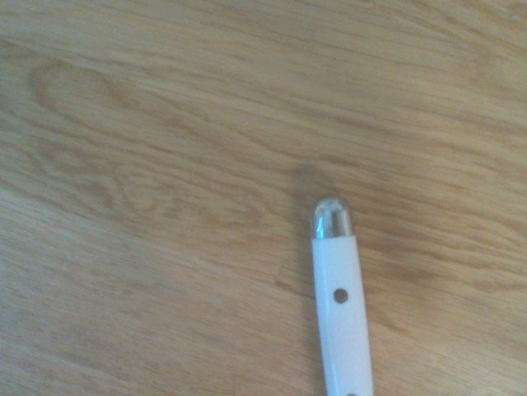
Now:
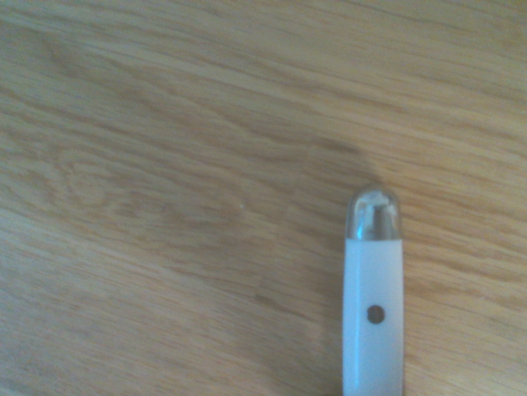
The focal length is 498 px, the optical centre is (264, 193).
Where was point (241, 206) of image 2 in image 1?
[263, 209]
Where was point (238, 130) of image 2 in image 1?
[260, 148]
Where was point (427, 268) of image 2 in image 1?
[414, 258]
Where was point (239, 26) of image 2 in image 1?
[261, 66]
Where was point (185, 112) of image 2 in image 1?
[218, 134]
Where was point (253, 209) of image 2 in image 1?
[272, 211]
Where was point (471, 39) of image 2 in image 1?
[445, 75]
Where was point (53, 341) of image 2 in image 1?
[109, 321]
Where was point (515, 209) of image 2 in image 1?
[483, 210]
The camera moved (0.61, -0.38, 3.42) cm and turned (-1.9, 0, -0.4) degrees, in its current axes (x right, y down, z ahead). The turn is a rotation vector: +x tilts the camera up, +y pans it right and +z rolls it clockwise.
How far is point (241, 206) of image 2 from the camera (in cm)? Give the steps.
Same point in image 1: (263, 209)
Lens distortion: small
Without the rotation = (263, 209) rotated by (1.9, 0, 0.4) degrees = (263, 192)
Shift in x = 263 - 241 = 22 px
Pixels from centre = 263 - 264 = -1 px
Depth = (focal length * move right - pixels from centre * move ahead) / shift = (498 * 0.61 - (-1) * 3.42) / 22 = (303.78 - (-3.42)) / 22 = 307.2 / 22 = 14.0 cm
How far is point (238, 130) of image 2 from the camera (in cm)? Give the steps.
Same point in image 1: (260, 148)
Lens distortion: small
Without the rotation = (260, 148) rotated by (1.9, 0, 0.4) degrees = (260, 131)
Shift in x = 260 - 238 = 22 px
Pixels from centre = 260 - 264 = -4 px
Depth = (focal length * move right - pixels from centre * move ahead) / shift = (498 * 0.61 - (-4) * 3.42) / 22 = (303.78 - (-13.68)) / 22 = 317.46 / 22 = 14.4 cm
